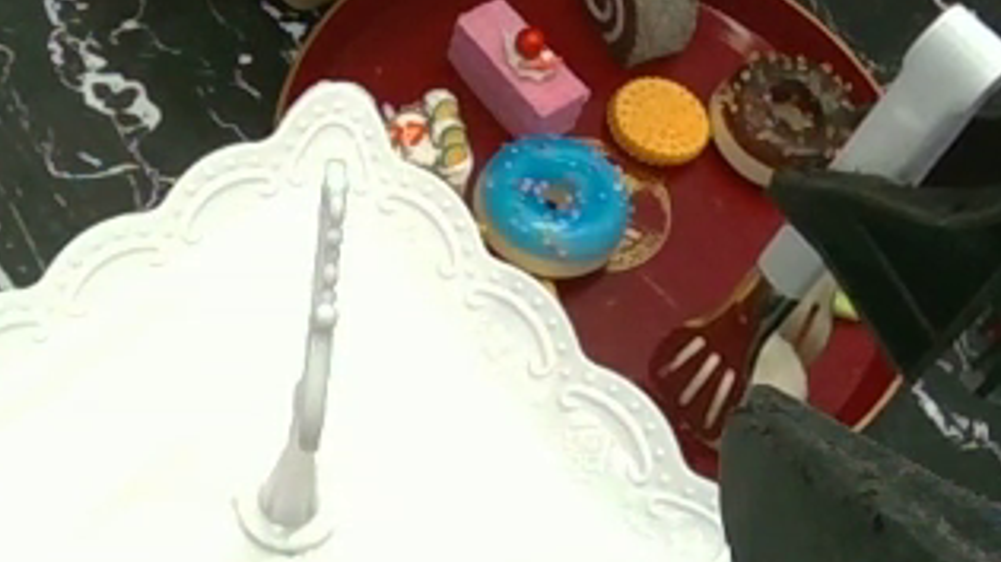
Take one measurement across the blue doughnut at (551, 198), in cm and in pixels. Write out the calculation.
Physical size: about 6.7 cm
Edges: (480, 179), (631, 217)
Size in pixels = sqrt((631 - 480)^2 + (217 - 179)^2) = 156 px
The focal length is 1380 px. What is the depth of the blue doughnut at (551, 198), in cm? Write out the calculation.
Depth = focal length * physical size / size in pixels = 1380 * 6.7 / 156 = 59.3 cm
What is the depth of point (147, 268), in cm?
30.9
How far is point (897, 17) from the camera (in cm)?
71.9
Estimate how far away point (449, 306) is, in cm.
31.2
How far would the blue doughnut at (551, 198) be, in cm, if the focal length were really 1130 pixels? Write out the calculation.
Depth = focal length * physical size / size in pixels = 1130 * 6.7 / 156 = 48.5 cm
